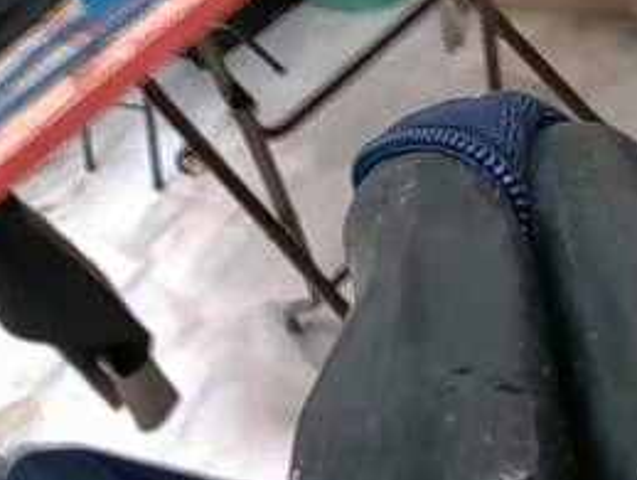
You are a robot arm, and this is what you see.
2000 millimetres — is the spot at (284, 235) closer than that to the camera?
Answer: yes
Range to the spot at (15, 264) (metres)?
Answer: 0.914
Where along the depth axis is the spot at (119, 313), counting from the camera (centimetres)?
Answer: 97.6
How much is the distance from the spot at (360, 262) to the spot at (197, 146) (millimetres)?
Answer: 1102
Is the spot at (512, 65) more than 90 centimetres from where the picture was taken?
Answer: yes
